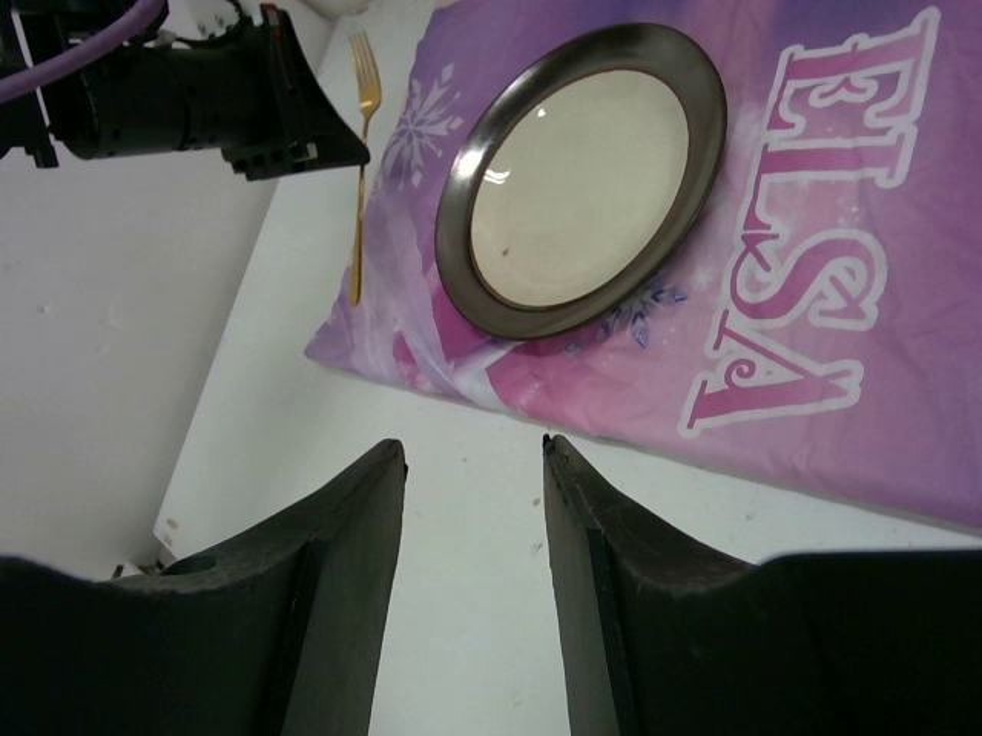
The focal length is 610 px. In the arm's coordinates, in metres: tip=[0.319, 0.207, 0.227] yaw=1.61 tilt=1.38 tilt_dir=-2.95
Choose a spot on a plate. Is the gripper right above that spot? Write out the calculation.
Plate: pixel (580, 177)
Spot straight below the gripper: (753, 550)
Offset right in the picture: about -0.058 m
Offset up in the picture: about 0.251 m
Picture right, in the arm's axes = (cos(yaw), sin(yaw)) = (cos(1.61), sin(1.61)) = (-0.039, 0.999)
Picture up, in the arm's axes = (-sin(yaw), cos(yaw)) = (-0.999, -0.039)
Move = offset right * picture right + offset up * picture up = -0.058 * (-0.039, 0.999) + 0.251 * (-0.999, -0.039) = (-0.248, -0.068) m
New position = tip + move = (0.319, 0.207) + (-0.248, -0.068) = (0.071, 0.139) m
Distance to move = sqrt((-0.248)^2 + (-0.068)^2) = 0.257 m
Lined up (within 0.02 m)? 0.257 >= 0.02, so no
